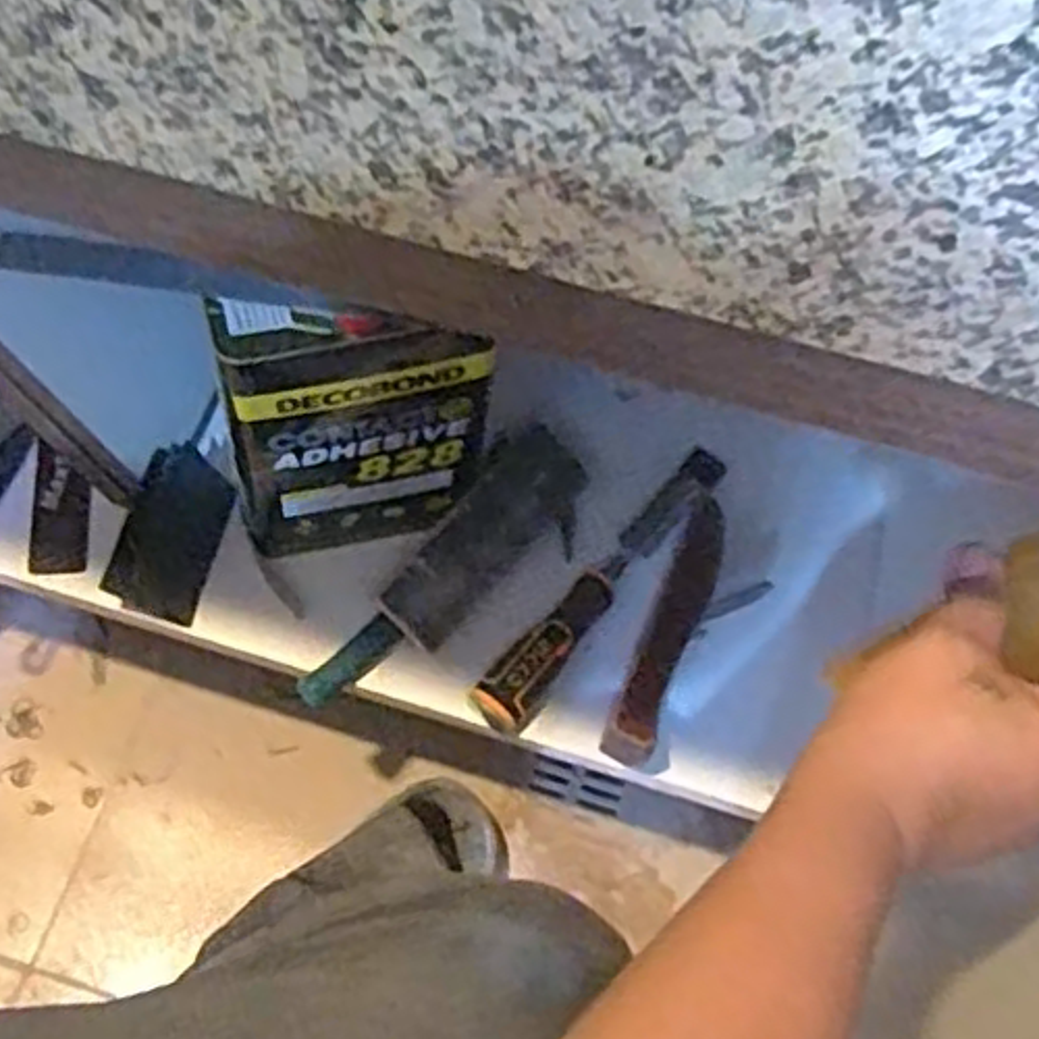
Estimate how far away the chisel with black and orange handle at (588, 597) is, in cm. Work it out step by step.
Edge pixels: (706, 449), (487, 725)
Actual span ≈ 25.5 cm
Apparent span = √((706 − 487)² + (725 − 449)²) = 352 px
Focal length ≈ 1160 px
Depth = focal length × actual span / apparent span = 1160 × 25.5 / 352 = 84.0 cm
